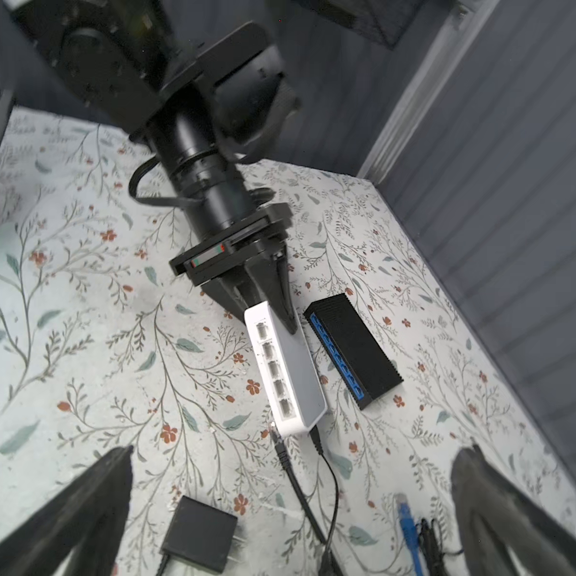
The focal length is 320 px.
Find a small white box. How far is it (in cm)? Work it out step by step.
Pixel: (292, 387)
Endpoints: (266, 302), (307, 432)
Size in pixels = √((307 − 266)² + (432 − 302)²) = 136 px
Real size ≈ 10.5 cm
Depth = focal length × real size / size in pixels = 320 × 10.5 / 136 = 24.7 cm
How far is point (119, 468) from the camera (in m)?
0.083
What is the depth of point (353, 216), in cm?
68.2
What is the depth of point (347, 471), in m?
0.346
